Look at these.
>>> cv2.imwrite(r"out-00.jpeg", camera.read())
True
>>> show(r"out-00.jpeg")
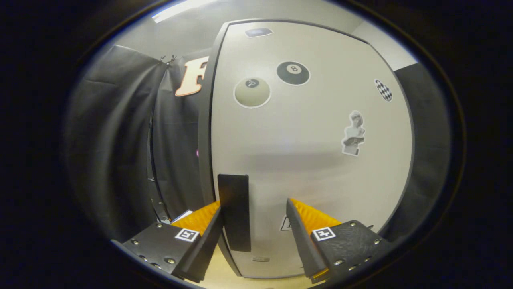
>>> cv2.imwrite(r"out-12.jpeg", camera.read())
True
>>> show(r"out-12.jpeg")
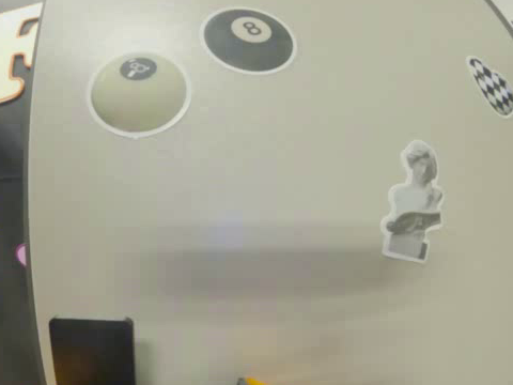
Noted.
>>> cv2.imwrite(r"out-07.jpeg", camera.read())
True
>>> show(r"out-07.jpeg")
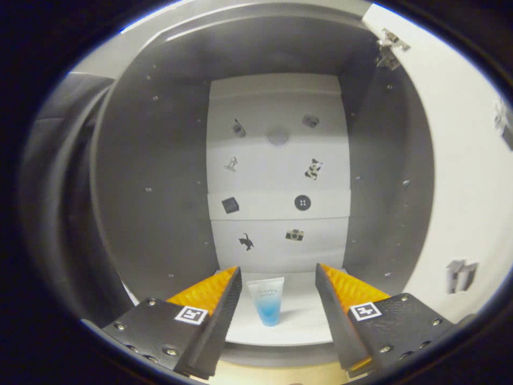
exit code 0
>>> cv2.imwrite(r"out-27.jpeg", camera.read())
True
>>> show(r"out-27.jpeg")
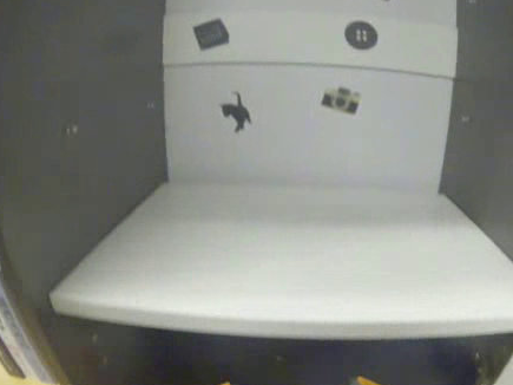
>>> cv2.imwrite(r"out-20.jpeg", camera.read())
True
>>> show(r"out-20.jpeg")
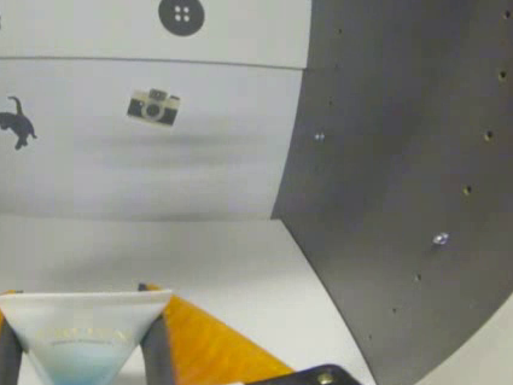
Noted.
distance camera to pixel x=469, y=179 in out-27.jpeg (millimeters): 362
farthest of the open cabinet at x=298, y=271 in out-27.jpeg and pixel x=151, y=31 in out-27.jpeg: pixel x=151, y=31 in out-27.jpeg
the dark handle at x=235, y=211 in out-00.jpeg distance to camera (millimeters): 115
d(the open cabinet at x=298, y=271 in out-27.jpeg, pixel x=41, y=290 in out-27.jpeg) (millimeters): 177
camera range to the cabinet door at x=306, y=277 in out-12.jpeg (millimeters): 145
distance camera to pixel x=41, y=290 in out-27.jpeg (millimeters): 218
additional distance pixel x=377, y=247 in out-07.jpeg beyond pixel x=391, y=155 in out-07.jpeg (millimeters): 35
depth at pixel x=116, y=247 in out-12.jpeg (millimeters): 128
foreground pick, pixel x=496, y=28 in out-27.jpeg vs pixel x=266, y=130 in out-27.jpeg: pixel x=496, y=28 in out-27.jpeg
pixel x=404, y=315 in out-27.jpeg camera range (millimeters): 206
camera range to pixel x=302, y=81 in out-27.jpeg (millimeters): 426
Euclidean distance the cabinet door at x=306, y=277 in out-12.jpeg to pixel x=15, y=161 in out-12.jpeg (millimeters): 596
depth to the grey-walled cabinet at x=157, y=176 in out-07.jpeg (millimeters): 238
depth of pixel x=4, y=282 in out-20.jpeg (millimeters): 231
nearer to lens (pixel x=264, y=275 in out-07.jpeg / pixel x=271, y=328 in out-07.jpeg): pixel x=271, y=328 in out-07.jpeg
